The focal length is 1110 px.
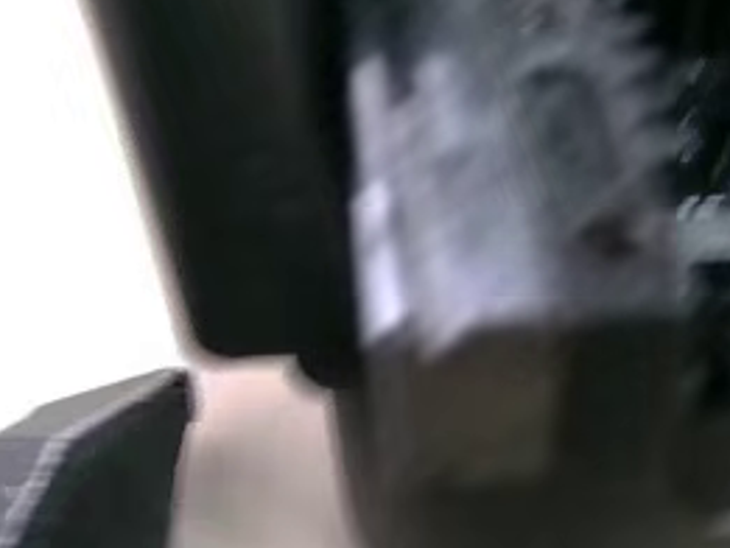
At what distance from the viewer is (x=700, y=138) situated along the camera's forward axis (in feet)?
0.22

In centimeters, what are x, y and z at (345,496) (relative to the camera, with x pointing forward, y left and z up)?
(10.5, 0.2, -2.1)

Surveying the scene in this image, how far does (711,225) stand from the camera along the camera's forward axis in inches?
2.42

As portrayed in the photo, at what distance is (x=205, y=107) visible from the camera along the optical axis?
6.2cm

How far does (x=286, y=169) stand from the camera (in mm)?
65

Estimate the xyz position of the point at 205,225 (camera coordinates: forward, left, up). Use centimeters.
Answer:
(6.8, 0.9, 0.3)

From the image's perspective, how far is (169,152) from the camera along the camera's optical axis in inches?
2.54

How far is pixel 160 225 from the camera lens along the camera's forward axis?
6.9 cm

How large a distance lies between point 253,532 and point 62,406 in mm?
26

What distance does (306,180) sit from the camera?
2.58 inches

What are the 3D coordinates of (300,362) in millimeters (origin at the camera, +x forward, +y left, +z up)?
(81, 5, -6)

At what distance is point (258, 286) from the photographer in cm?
7.3

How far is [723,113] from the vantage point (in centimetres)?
6.8
